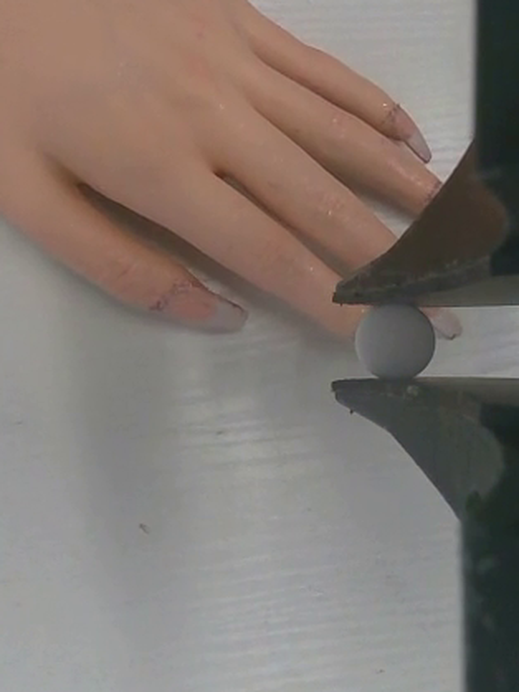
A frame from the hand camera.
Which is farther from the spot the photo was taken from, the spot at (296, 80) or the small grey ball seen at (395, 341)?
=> spot at (296, 80)
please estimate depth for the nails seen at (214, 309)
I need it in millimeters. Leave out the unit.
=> 184
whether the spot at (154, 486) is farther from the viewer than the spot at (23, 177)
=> Yes.
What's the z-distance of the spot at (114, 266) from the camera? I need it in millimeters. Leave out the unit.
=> 171
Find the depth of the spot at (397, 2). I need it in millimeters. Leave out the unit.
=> 197
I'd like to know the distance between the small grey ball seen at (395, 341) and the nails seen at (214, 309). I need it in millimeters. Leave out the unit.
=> 72
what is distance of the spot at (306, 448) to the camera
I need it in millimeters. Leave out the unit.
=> 196
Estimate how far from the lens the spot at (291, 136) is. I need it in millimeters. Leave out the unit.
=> 172
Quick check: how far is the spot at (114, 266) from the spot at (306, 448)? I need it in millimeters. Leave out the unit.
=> 78
